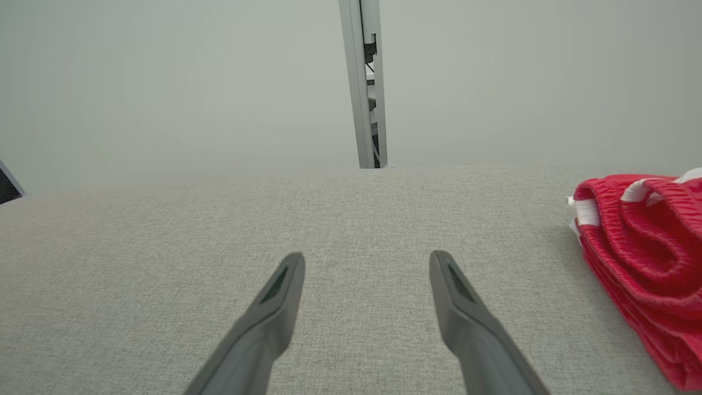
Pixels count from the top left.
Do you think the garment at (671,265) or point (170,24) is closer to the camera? the garment at (671,265)
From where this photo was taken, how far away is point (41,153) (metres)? 0.803 m
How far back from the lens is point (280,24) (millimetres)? 617 mm
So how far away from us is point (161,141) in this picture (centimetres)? 74.7 cm
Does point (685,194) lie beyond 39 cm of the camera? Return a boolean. false
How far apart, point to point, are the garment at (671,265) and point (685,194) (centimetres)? 4.2 cm
